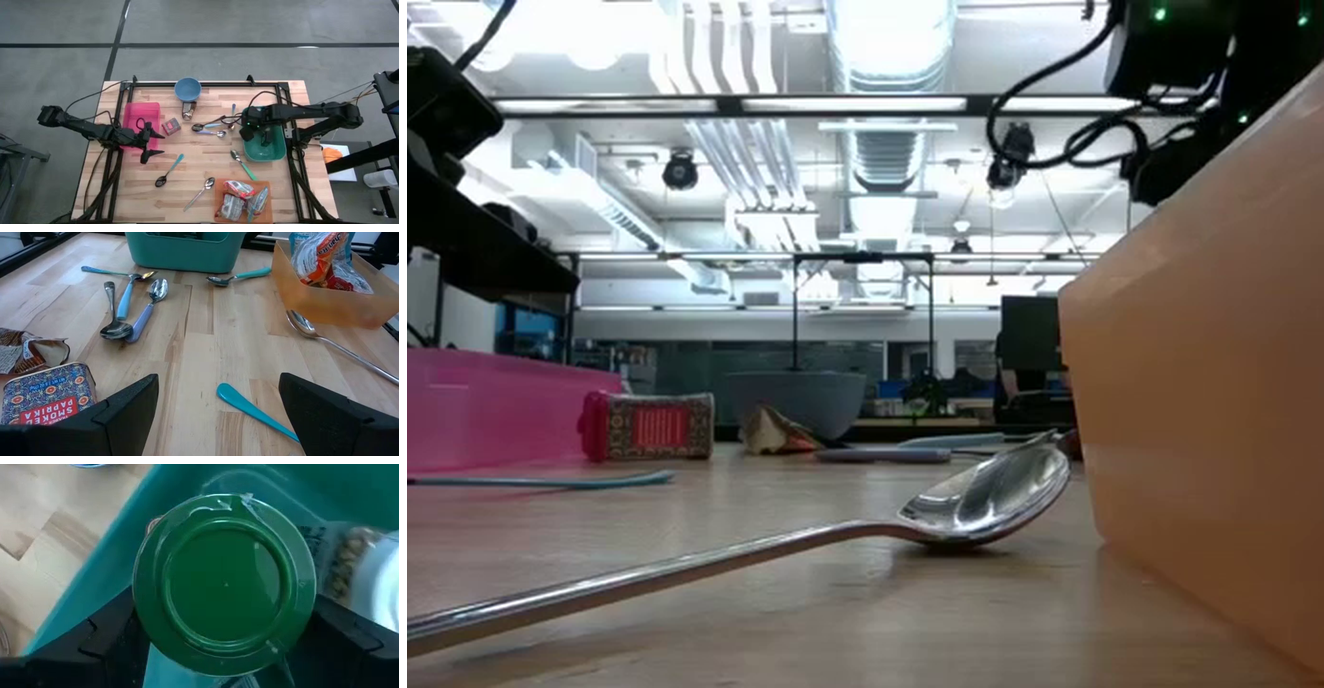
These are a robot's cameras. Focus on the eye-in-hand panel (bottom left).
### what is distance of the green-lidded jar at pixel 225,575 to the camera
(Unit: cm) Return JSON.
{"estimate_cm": 7.6}

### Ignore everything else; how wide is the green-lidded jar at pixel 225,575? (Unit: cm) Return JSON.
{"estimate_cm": 4.6}

